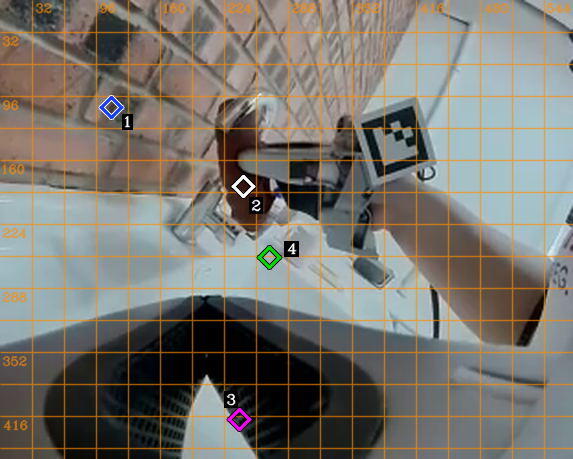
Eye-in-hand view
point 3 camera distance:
101 mm
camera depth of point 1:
224 mm
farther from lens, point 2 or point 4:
point 4
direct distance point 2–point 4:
400 mm
